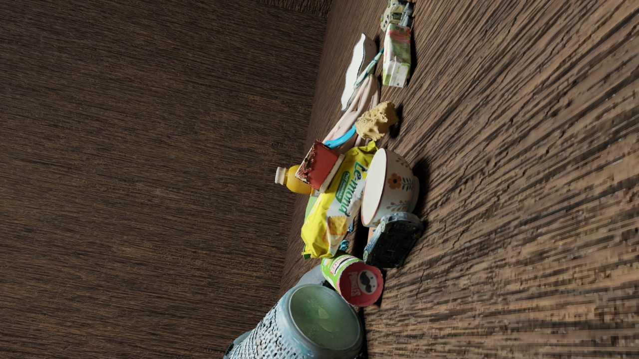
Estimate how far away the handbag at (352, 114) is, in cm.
108.4
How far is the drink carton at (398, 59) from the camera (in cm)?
82.4
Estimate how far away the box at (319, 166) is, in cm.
91.9
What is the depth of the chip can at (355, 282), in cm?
81.4
